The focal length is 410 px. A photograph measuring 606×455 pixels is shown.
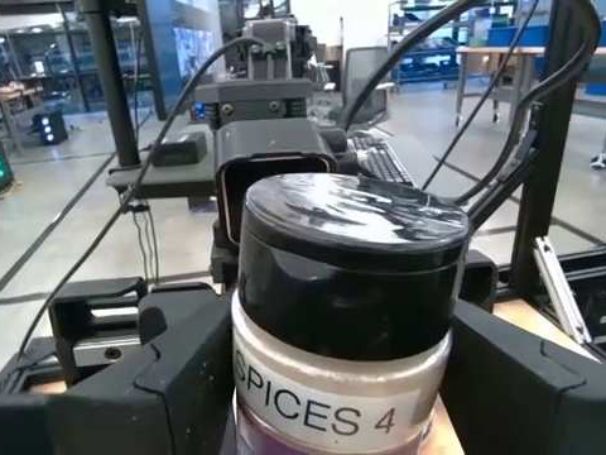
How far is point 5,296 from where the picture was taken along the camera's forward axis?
2264 mm

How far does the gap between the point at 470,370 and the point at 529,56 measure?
4887mm

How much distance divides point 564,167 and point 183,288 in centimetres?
424.5

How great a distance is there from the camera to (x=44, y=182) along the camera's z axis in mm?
4191

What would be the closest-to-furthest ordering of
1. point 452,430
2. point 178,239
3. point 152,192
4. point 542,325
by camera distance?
point 452,430 < point 542,325 < point 152,192 < point 178,239

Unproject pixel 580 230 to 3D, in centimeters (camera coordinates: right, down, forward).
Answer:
(171.7, 2.0, 257.5)

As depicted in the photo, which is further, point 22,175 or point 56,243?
point 22,175

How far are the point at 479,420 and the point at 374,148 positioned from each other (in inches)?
42.86

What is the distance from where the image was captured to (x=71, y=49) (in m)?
5.034

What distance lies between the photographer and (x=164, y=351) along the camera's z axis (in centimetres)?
7.0

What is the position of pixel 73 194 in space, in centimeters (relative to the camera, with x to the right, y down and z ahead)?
(-218.7, -31.8, 380.9)

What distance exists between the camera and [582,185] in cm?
323.2

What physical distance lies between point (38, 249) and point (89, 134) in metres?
3.287

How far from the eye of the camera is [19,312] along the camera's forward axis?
212.8 cm

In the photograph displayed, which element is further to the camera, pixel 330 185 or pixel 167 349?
pixel 330 185

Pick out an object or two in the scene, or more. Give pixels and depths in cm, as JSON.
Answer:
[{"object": "jar", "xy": [340, 315], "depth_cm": 6.9}]

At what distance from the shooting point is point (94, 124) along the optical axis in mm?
5553

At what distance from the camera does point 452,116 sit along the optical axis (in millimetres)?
4723
